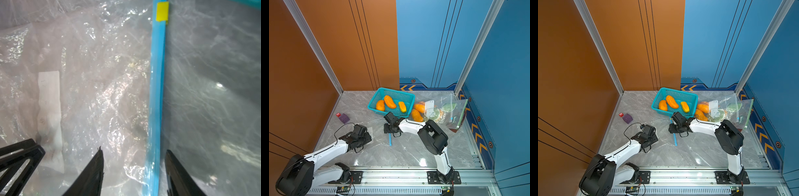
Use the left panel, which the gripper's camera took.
In image space, the end effector points at the yellow slider at column 162, row 12 after moving up.
The gripper's remaining advance to be level with the yellow slider at column 162, row 12 is 5 centimetres.
For the fingers to line up with the yellow slider at column 162, row 12, the hand should shift 2 centimetres right.
